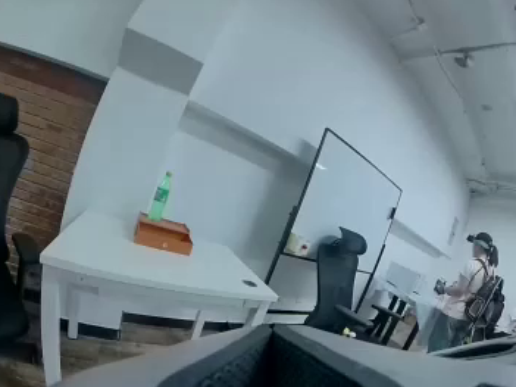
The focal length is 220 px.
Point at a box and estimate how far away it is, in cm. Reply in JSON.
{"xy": [153, 236], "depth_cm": 82.5}
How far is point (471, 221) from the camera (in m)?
4.07
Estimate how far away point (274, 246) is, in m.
1.75
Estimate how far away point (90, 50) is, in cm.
78.9
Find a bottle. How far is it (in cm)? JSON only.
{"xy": [160, 199], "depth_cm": 96.2}
